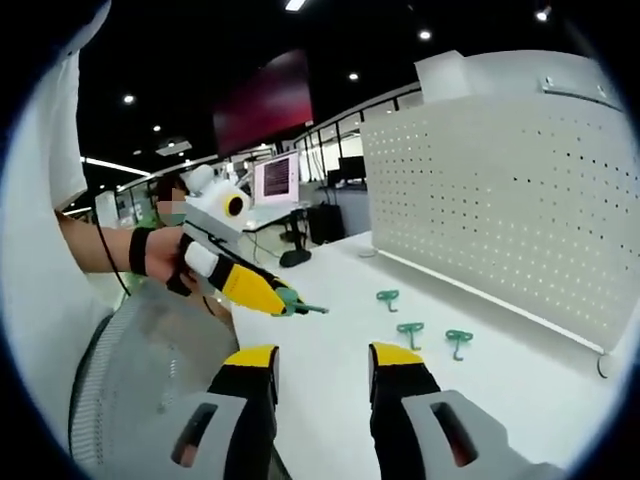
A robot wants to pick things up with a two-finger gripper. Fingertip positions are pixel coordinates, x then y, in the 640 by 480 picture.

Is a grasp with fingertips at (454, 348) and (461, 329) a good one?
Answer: Yes

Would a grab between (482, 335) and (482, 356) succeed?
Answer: No

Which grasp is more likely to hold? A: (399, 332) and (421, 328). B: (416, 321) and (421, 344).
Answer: B

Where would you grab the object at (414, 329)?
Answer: [[393, 333], [427, 328]]

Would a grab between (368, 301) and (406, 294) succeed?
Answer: Yes

